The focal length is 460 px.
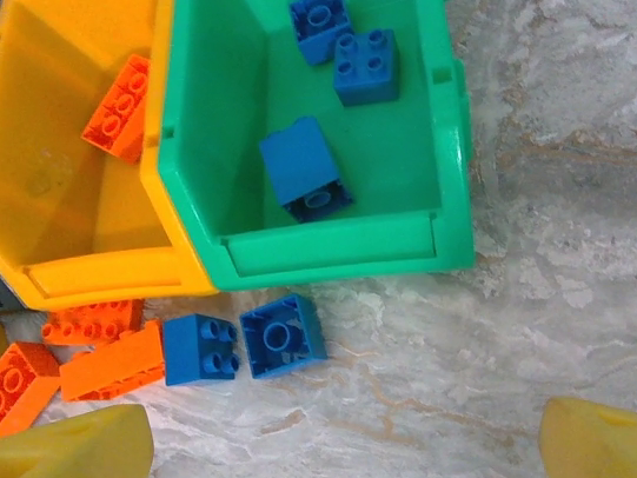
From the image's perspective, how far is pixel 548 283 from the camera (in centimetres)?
19.8

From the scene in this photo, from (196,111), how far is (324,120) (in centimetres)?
8.1

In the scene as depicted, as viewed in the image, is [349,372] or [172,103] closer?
[172,103]

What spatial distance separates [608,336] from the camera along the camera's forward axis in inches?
7.24

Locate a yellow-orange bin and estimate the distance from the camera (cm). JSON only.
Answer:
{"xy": [45, 167], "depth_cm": 27.3}

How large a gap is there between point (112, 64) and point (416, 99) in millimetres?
211

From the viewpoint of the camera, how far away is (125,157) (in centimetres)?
29.2

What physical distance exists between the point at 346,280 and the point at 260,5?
0.170 m

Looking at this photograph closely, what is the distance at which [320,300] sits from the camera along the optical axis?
9.26 inches

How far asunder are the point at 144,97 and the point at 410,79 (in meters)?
0.160

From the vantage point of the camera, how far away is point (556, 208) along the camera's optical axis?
20.6 cm

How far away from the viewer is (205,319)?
8.98 inches

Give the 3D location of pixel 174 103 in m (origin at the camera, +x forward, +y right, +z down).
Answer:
(0.199, -0.061, -0.058)

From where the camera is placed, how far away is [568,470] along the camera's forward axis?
0.080 m

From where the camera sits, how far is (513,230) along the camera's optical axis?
0.690ft

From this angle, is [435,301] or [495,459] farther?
[435,301]

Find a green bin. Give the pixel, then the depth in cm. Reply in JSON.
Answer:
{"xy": [339, 250], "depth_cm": 19.7}

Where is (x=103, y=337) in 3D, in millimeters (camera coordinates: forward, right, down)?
(266, -123, 56)

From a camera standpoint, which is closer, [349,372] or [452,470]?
[452,470]
